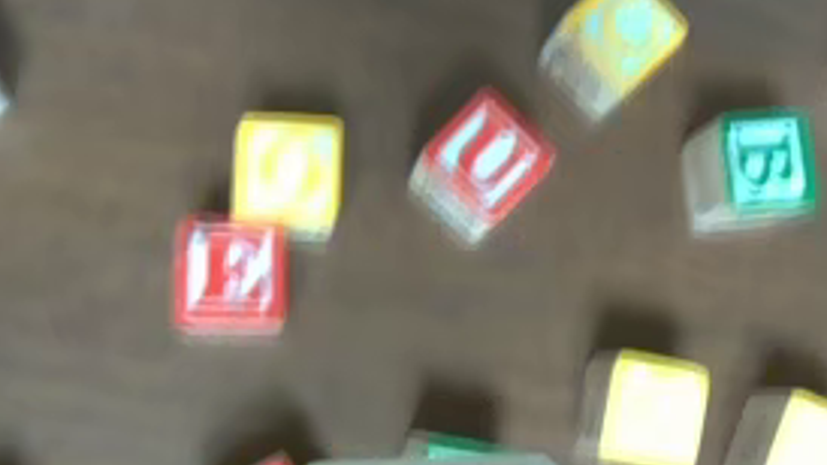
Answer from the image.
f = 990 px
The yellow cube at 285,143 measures 3.0 cm across.
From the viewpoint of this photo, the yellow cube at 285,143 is 27.9 cm away.
